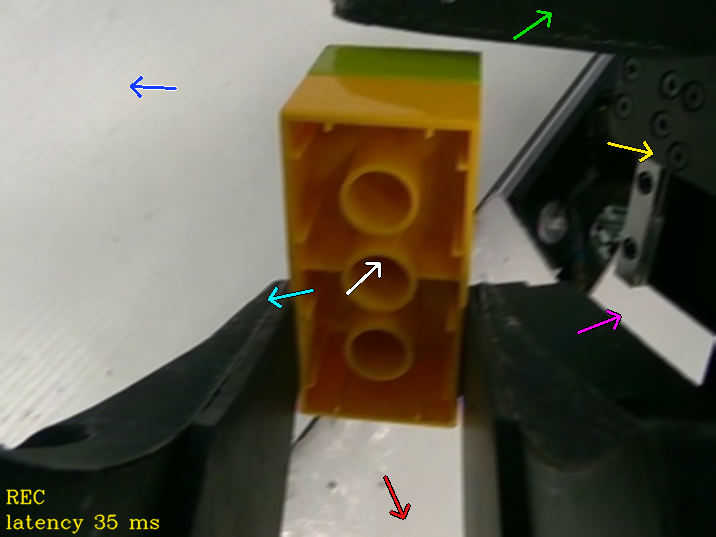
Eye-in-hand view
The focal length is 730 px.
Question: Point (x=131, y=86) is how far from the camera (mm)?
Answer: 312 mm

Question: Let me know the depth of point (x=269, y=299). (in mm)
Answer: 135 mm

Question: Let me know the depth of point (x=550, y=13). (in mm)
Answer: 125 mm

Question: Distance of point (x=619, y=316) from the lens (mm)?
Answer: 538 mm

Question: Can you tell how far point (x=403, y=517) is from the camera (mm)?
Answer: 449 mm

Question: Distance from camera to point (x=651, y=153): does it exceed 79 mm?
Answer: yes

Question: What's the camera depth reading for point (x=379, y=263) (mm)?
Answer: 130 mm

